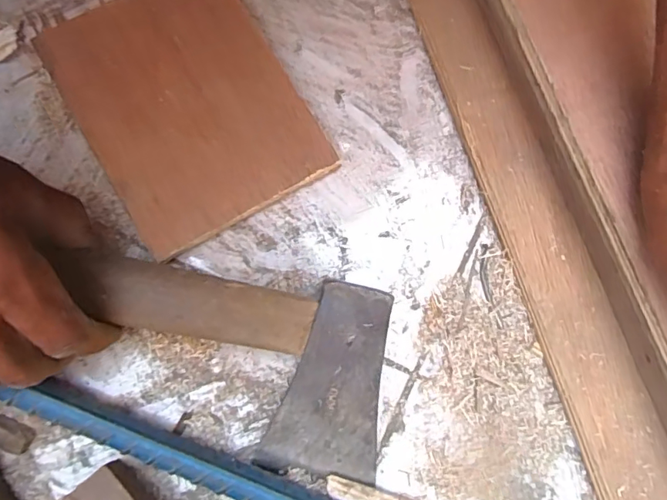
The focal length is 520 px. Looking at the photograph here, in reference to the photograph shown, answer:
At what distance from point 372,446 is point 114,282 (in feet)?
0.529

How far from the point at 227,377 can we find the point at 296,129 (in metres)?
0.148

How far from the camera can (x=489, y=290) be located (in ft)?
0.973

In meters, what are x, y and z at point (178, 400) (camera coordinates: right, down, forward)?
(-0.085, 0.084, 0.284)

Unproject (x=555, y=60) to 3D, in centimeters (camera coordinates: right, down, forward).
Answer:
(11.1, -9.4, 26.2)

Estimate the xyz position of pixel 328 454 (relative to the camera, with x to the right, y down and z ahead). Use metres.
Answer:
(-0.002, 0.110, 0.271)

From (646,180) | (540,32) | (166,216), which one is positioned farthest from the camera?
(166,216)

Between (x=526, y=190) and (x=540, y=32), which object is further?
(x=526, y=190)

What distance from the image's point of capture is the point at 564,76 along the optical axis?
260 mm

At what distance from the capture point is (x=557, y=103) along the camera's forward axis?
0.260m

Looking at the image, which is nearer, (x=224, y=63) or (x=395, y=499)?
(x=395, y=499)

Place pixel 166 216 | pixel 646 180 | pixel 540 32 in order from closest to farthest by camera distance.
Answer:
1. pixel 646 180
2. pixel 540 32
3. pixel 166 216

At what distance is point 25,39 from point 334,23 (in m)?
0.189

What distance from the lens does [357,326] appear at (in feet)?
0.872

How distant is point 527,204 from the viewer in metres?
0.295

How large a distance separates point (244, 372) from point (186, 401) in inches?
1.36

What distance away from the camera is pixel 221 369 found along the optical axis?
0.288 m

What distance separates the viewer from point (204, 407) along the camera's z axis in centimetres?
28.3

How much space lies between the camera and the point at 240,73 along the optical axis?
316mm

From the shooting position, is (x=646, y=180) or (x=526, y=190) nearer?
(x=646, y=180)

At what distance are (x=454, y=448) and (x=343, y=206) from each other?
152 mm

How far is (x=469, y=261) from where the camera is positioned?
0.303 m

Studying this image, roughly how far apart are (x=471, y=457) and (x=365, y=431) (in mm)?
62
